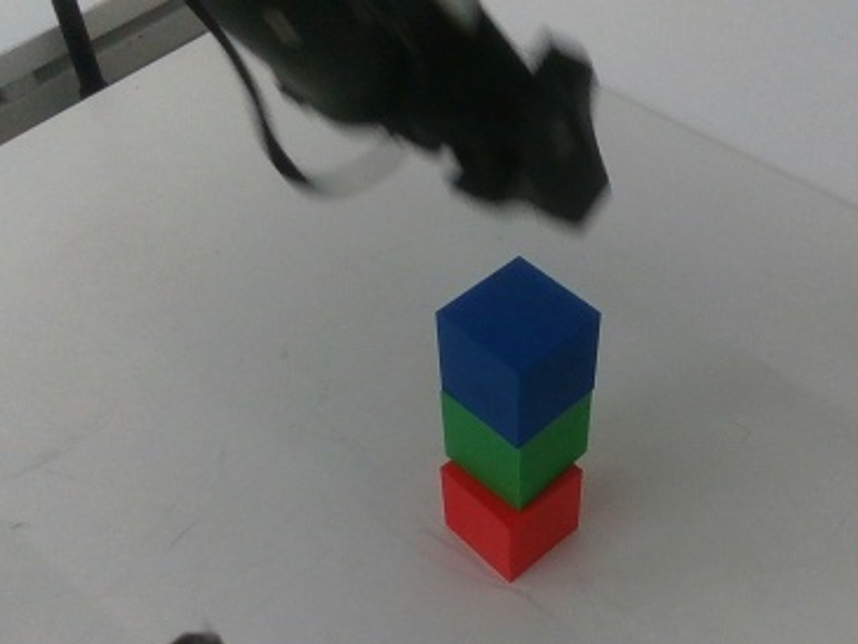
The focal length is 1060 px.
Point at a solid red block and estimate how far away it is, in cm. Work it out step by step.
Location: (511, 537)
Edges: (448, 520), (577, 525)
Span in the image = √((577 − 448)² + (525 − 520)²) = 129 px
Physical span ≈ 6.6 cm
Distance from the camera = focal length × physical span / span in the image = 1060 × 6.6 / 129 = 54.2 cm
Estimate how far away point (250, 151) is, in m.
0.75
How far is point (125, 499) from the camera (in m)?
0.56
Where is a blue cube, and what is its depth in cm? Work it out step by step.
Location: (515, 330)
Edges: (457, 301), (580, 398)
Span in the image = √((580 − 457)² + (398 − 301)²) = 157 px
Physical span ≈ 7.0 cm
Distance from the camera = focal length × physical span / span in the image = 1060 × 7.0 / 157 = 47.3 cm
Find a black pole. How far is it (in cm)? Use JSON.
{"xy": [71, 43], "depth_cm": 85.2}
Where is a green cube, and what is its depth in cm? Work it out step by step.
Location: (511, 468)
Edges: (446, 449), (583, 451)
Span in the image = √((583 − 446)² + (451 − 449)²) = 137 px
Physical span ≈ 6.5 cm
Distance from the camera = focal length × physical span / span in the image = 1060 × 6.5 / 137 = 50.3 cm
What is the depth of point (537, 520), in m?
0.51
